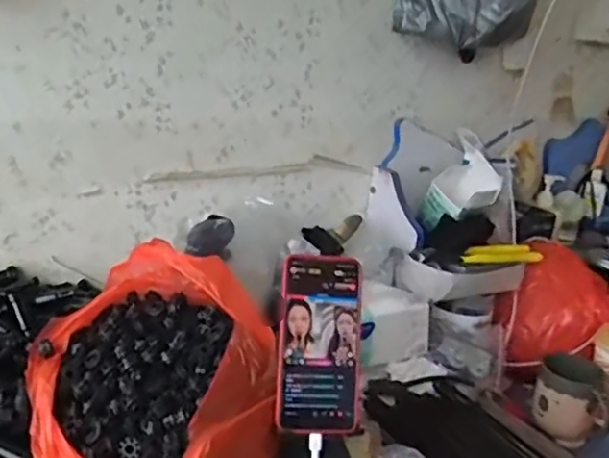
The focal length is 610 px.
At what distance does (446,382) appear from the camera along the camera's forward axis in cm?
83.1

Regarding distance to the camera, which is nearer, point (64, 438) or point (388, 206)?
point (64, 438)

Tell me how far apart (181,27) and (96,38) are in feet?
0.356

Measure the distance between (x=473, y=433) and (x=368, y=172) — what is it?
1.511ft

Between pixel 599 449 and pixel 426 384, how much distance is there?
0.858 ft

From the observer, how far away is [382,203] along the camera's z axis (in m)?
1.012

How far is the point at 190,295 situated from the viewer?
0.674 meters

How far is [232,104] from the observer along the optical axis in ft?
2.810

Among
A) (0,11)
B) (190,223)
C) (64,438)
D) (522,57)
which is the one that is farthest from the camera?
(522,57)

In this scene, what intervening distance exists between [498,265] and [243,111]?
1.510 feet

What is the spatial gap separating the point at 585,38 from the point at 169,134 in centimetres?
89.8

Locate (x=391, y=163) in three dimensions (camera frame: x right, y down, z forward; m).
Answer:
(0.150, -0.113, 1.048)

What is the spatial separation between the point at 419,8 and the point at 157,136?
1.403ft

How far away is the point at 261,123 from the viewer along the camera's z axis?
0.891 metres

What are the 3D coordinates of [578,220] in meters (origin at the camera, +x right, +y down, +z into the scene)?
(0.568, -0.017, 1.259)

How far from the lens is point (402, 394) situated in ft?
2.649

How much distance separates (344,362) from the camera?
57.9 centimetres

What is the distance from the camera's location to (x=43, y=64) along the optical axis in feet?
2.344

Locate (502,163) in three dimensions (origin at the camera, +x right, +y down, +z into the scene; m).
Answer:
(0.323, -0.107, 0.989)

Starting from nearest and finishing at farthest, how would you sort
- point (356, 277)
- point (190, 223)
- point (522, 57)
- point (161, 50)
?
point (356, 277)
point (161, 50)
point (190, 223)
point (522, 57)

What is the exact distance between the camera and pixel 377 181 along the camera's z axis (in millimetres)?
1032

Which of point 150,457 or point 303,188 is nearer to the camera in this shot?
point 150,457
